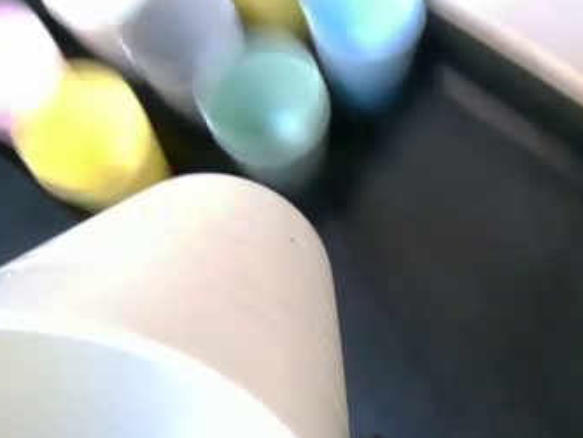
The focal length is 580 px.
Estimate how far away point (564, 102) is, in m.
0.386
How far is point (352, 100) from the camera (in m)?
0.404
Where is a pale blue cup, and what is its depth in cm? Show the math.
Pixel: (359, 0)
Edge pixels: (317, 48), (424, 15)
Apparent size = √((424 - 317)² + (48 - 15)²) = 112 px
True size ≈ 7.1 cm
Depth = focal length × true size / apparent size = 580 × 7.1 / 112 = 36.8 cm
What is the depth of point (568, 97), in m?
0.386
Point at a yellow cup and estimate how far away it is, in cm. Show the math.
Pixel: (88, 148)
Edge pixels: (30, 169), (140, 107)
Apparent size = √((140 - 30)² + (169 - 107)²) = 126 px
True size ≈ 7.5 cm
Depth = focal length × true size / apparent size = 580 × 7.5 / 126 = 34.5 cm
